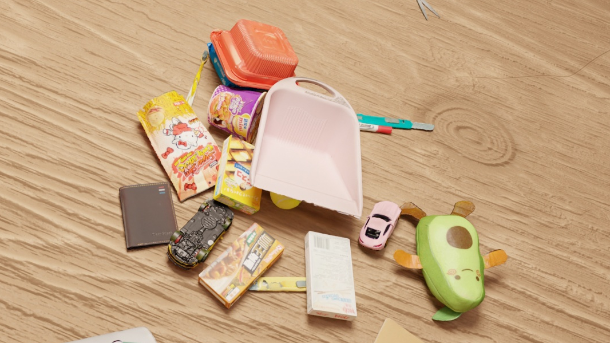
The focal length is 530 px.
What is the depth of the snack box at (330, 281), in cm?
95.0
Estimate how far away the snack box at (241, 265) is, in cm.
93.5
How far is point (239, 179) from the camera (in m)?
0.997
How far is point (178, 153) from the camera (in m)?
0.996
